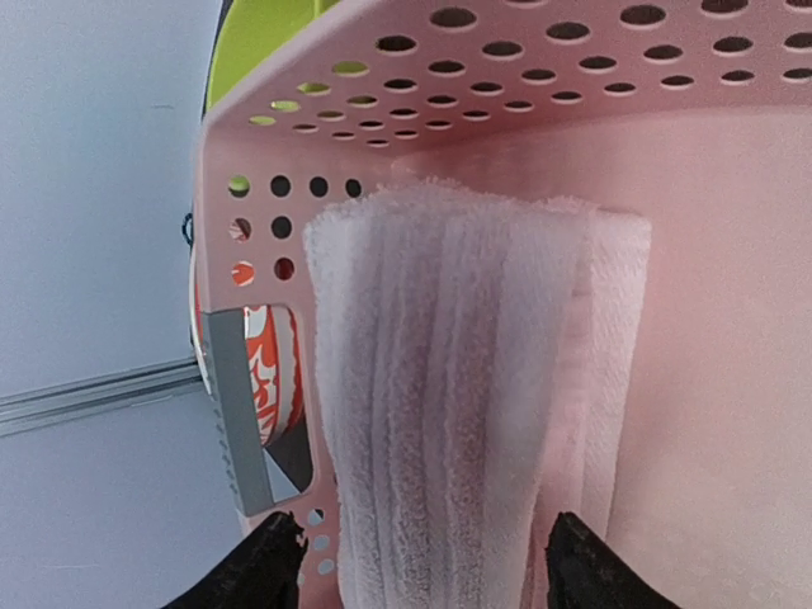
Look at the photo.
Which direction and how far sideways to align the fingertips with the towel seen at x=466, y=324? A rough figure will do. Tell me briefly.
Answer: Best guess: 0.01 m to the right.
Which way, up or down in the wrist camera picture, should the jaws move so they point straight at the towel seen at x=466, y=324? Answer in a sentence.
Answer: Shift up.
Project the fingertip-to-towel seen at x=466, y=324 vector onto the approach axis: how long is it? A rough figure will do. Tell me briefly.
Answer: 0.02 m along the approach axis.
